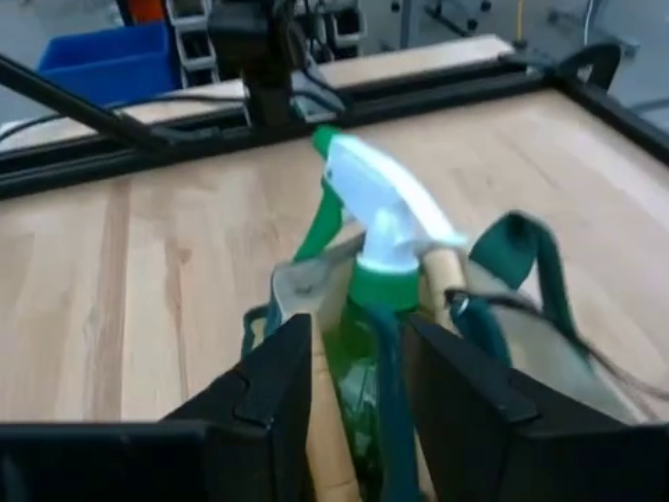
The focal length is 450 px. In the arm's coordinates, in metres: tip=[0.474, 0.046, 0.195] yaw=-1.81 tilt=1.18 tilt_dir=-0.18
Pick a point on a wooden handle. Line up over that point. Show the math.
Wooden handle: at (331, 466)
Spot straight below the gripper: (367, 469)
Offset right in the image ≈ -0.013 m
Offset up in the image ≈ -0.001 m
Image right, in the arm's axes = (cos(yaw), sin(yaw)) = (cos(-1.81), sin(-1.81)) = (-0.237, -0.972)
Image up, in the arm's axes = (-sin(yaw), cos(yaw)) = (0.972, -0.237)
Move = offset right * image right + offset up * image up = -0.013 * (-0.237, -0.972) + (-0.001) * (0.972, -0.237) = (0.002, 0.013) m
Goal = tip + move = (0.474, 0.046) + (0.002, 0.013) = (0.476, 0.059) m
Length of the move = sqrt(0.002^2 + 0.013^2) = 0.013 m
Already lined up (within 0.02 m)? 0.013 < 0.02, so yes
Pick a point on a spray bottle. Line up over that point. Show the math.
Spray bottle: at (371, 188)
Spot straight below the gripper: (367, 469)
Offset right in the image ≈ 0.012 m
Offset up in the image ≈ 0.091 m
Image right, in the arm's axes = (cos(yaw), sin(yaw)) = (cos(-1.81), sin(-1.81)) = (-0.237, -0.972)
Image up, in the arm's axes = (-sin(yaw), cos(yaw)) = (0.972, -0.237)
Move = offset right * image right + offset up * image up = 0.012 * (-0.237, -0.972) + 0.091 * (0.972, -0.237) = (0.086, -0.033) m
Goal = tip + move = (0.474, 0.046) + (0.086, -0.033) = (0.560, 0.013) m
Length of the move = sqrt(0.086^2 + (-0.033)^2) = 0.092 m
Already lined up (within 0.02 m)? 0.092 >= 0.02, so no
